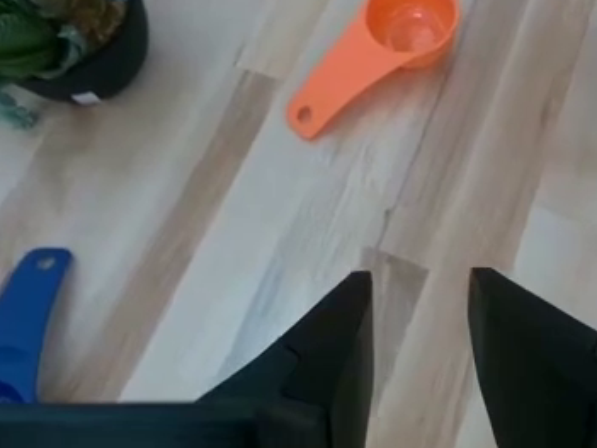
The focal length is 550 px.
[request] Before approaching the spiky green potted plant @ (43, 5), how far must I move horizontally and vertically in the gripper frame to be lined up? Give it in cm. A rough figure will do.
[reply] left 17 centimeters, up 5 centimeters
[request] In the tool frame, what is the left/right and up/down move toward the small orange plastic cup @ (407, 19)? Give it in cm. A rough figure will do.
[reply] right 1 centimeter, up 4 centimeters
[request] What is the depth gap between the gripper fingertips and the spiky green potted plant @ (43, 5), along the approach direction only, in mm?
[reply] approx. 193 millimeters
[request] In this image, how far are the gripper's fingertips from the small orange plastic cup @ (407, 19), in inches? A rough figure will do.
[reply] approx. 12 inches
